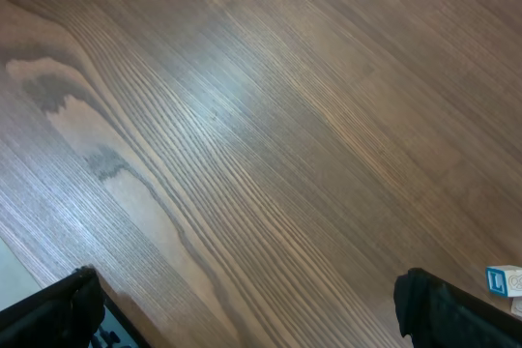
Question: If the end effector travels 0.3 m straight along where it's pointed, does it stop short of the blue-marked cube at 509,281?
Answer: No

